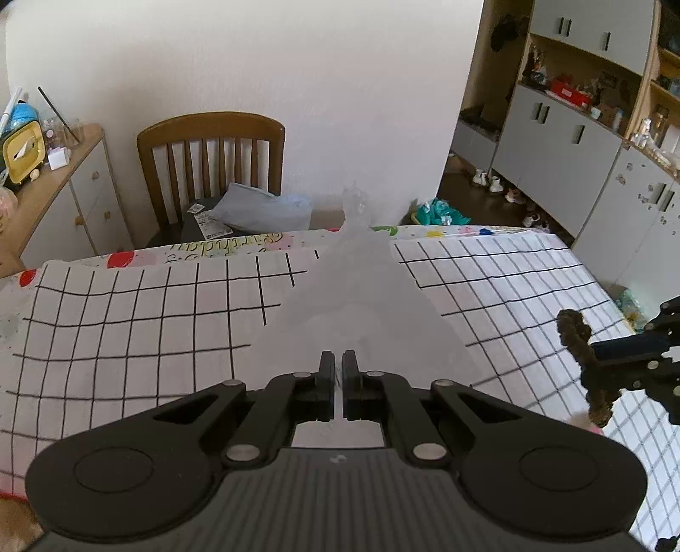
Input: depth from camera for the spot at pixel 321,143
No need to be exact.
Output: 103 centimetres.
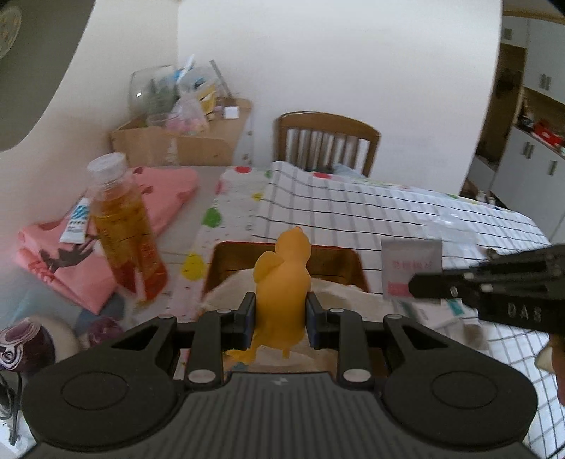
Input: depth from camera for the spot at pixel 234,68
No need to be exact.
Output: 100 centimetres.
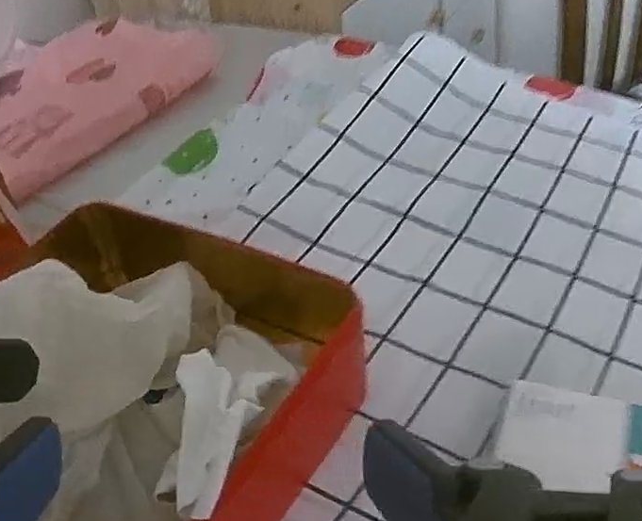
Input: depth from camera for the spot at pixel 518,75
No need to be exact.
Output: 58 centimetres.
